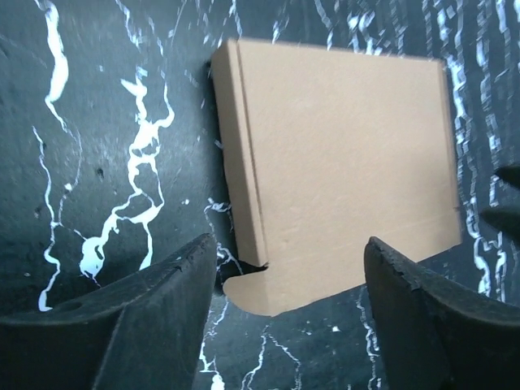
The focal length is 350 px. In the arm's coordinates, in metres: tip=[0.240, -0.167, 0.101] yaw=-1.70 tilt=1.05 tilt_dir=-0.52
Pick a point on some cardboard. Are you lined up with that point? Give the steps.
Cardboard: at (335, 126)
Spot straight below the gripper: (213, 232)
Error right in the picture ≈ 0.069 m
Error up in the picture ≈ 0.071 m
Picture right, in the arm's axes = (cos(yaw), sin(yaw)) = (cos(-1.70), sin(-1.70)) = (-0.129, -0.992)
Picture up, in the arm's axes = (-sin(yaw), cos(yaw)) = (0.992, -0.129)
Move = error right * picture right + error up * picture up = 0.069 * (-0.129, -0.992) + 0.071 * (0.992, -0.129) = (0.062, -0.078) m
Goal = tip + move = (0.240, -0.167) + (0.062, -0.078) = (0.302, -0.245) m
Length of the move = sqrt(0.062^2 + (-0.078)^2) = 0.100 m
Lined up (within 0.02 m)? 0.100 >= 0.02, so no
